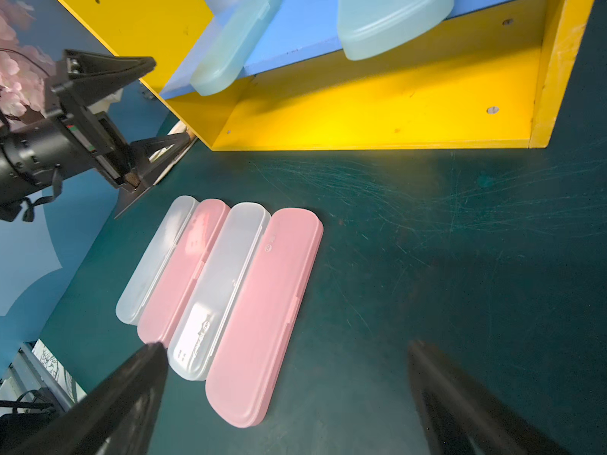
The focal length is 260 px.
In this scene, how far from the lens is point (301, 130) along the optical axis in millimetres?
403

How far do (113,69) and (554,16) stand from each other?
1.175 ft

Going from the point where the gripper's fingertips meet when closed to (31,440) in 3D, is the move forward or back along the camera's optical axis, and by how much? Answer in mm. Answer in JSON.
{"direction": "back", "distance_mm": 44}

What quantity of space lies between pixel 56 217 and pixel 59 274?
0.13 m

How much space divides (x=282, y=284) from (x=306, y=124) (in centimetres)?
24.2

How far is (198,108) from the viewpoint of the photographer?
18.67 inches

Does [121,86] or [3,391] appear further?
[3,391]

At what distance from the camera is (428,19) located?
0.17m

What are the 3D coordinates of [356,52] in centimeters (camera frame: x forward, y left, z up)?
(18.9, -3.9, 12.2)

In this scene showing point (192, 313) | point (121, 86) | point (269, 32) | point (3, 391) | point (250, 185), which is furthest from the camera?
point (3, 391)

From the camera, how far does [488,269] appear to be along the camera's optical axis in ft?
0.75

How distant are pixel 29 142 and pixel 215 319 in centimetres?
26.0

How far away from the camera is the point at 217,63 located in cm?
27.7

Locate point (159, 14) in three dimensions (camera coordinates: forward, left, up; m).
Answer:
(0.387, 0.243, 0.332)

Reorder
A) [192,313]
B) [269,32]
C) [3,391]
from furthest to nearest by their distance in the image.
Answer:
[3,391]
[192,313]
[269,32]

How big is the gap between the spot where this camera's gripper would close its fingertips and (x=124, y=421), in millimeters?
57

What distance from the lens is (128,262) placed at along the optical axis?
0.48 metres

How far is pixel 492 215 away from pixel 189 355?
1.137 feet

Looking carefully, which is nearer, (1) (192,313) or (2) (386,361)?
(2) (386,361)

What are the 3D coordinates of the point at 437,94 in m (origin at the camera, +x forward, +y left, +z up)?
(0.313, -0.159, 0.149)

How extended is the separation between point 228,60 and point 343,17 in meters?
0.14

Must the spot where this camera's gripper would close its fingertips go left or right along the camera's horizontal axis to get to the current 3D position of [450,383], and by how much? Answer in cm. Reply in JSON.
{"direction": "right", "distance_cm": 4.3}

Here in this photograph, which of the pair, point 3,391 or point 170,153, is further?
point 3,391

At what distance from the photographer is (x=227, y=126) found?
1.700 ft

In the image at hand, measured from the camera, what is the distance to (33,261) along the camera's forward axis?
534 millimetres

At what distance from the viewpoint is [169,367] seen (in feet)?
1.07

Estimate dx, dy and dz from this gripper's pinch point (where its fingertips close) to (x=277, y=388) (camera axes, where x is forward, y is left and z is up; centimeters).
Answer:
(16.1, 2.3, -10.1)
